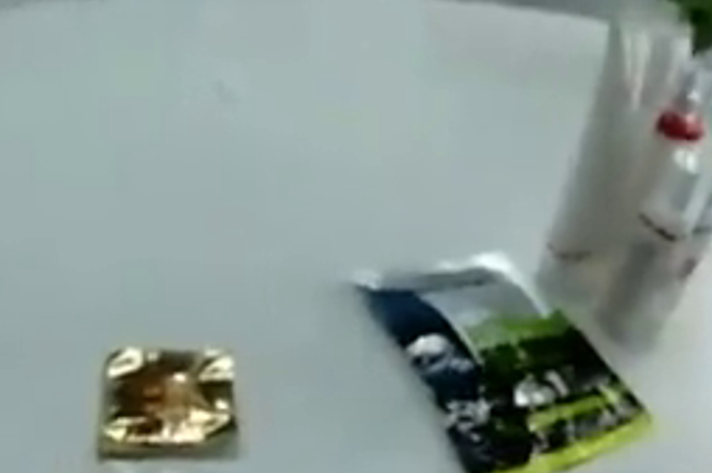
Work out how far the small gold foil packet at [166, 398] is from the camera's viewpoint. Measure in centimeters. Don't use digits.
Twenty-seven centimetres.

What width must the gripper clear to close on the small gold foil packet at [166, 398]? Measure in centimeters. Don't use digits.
Six centimetres.

